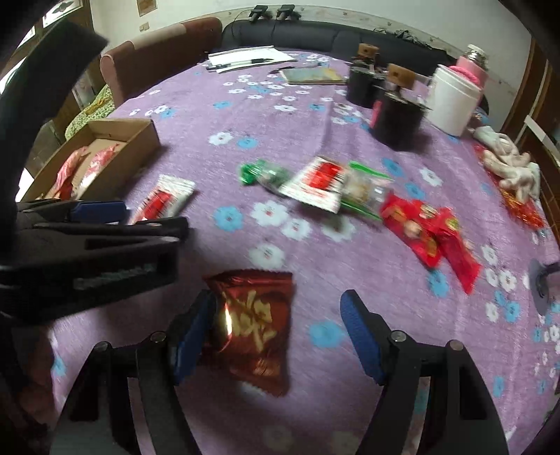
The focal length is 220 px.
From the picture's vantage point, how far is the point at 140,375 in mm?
49

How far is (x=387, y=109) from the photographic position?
6.85 inches

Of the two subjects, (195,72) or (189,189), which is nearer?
(189,189)

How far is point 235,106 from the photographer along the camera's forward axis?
0.249m

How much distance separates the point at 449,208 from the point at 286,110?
0.713 ft

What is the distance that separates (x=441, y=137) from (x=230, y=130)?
0.868 feet

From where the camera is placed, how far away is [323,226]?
0.153 m

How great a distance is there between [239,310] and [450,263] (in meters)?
0.162

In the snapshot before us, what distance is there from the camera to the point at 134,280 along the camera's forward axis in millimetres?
67

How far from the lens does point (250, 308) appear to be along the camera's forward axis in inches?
4.42

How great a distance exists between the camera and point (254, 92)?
27.8 cm

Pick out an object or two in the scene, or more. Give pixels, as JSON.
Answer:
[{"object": "white wall", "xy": [350, 11]}, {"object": "brown armchair", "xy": [157, 59]}, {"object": "black sofa", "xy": [350, 36]}]

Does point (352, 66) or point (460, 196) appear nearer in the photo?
point (460, 196)

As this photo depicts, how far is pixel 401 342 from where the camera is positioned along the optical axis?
67 mm

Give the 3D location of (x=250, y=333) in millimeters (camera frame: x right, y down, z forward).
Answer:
(-15, 52, 106)

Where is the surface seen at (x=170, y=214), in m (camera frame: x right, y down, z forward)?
(-0.084, -0.016, 0.151)

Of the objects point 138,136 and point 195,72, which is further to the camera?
point 195,72

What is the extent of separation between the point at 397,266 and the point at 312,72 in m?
0.382
